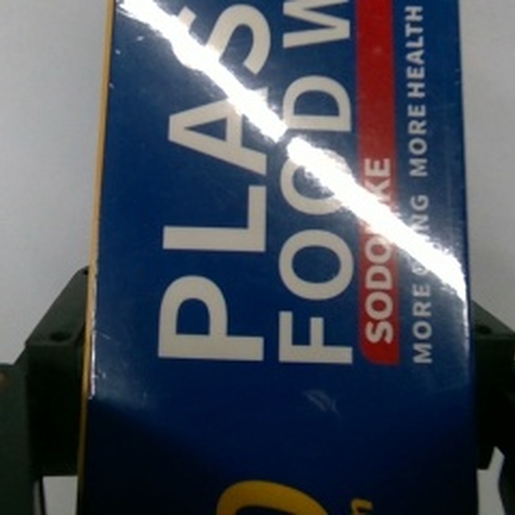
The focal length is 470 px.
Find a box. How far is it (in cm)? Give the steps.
Pixel: (282, 370)
Endpoints: (95, 257), (464, 257)
Size in pixels = 464 - 95 = 369 px
Real size ≈ 4.7 cm
Depth = focal length · real size / size in pixels = 470 · 4.7 / 369 = 6.0 cm
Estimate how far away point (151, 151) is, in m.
0.061
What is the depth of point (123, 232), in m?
0.060
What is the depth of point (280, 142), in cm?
6.1
